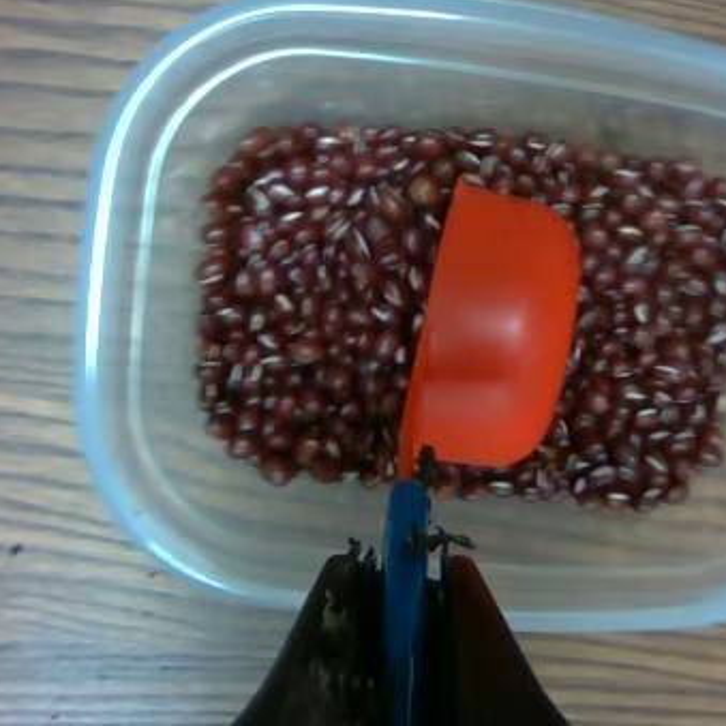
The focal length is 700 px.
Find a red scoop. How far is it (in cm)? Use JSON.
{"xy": [487, 373], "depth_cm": 14.2}
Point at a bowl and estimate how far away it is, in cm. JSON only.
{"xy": [326, 54], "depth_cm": 18.7}
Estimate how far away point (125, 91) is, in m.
0.185
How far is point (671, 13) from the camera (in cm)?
20.1
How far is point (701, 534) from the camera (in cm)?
22.0
